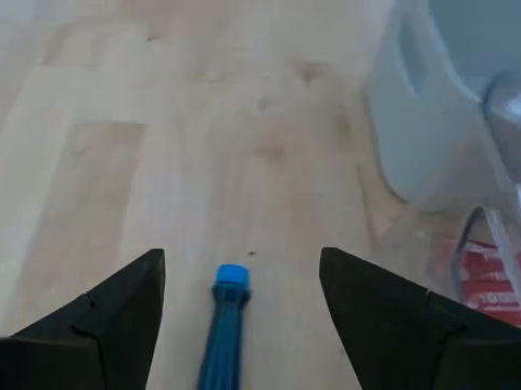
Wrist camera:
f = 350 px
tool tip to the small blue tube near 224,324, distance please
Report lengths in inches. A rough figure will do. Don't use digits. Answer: Two inches.
